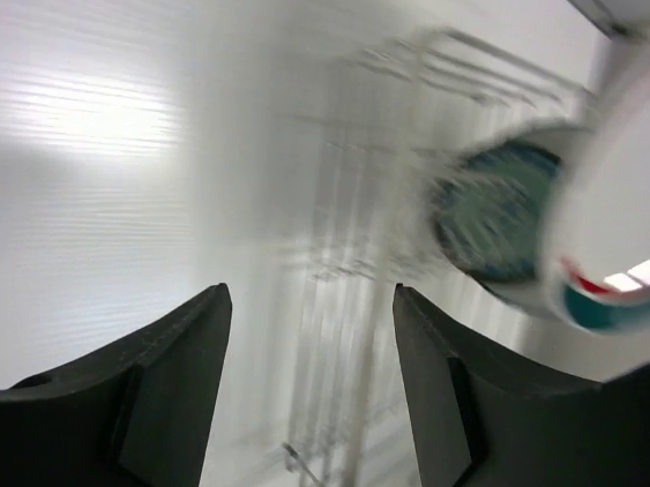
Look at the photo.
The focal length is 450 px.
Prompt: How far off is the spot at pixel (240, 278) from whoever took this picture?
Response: 34.7 cm

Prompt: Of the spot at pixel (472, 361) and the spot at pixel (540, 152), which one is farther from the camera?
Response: the spot at pixel (540, 152)

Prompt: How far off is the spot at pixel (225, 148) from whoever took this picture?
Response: 30.7 cm

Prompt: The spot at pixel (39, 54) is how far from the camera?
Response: 22.2 cm

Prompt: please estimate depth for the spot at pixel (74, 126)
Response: 24.0 cm

